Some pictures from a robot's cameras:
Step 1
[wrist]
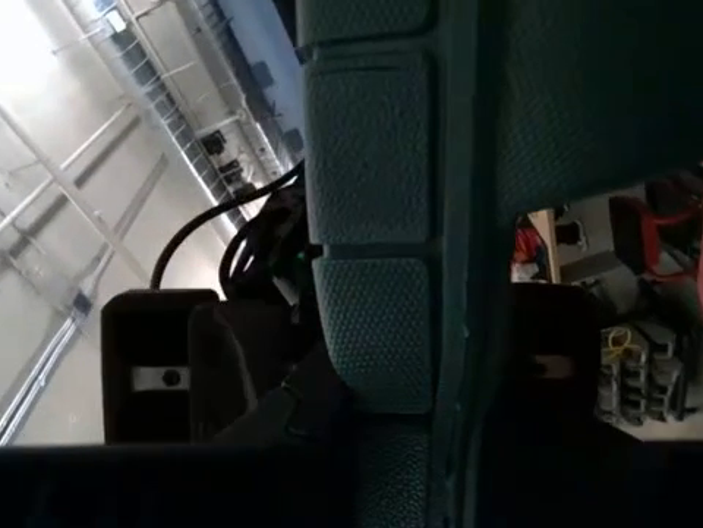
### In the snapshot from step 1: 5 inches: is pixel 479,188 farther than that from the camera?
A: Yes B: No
B

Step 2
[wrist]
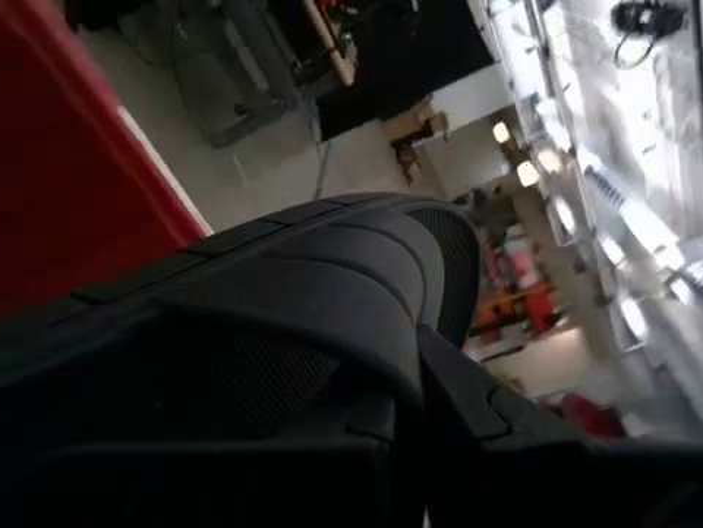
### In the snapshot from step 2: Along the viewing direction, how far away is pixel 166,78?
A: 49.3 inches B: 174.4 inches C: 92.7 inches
C

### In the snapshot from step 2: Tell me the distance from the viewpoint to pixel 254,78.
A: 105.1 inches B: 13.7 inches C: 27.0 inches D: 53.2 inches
A

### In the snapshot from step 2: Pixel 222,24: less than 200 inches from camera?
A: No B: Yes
B

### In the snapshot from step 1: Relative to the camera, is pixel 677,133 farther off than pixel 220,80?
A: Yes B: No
B

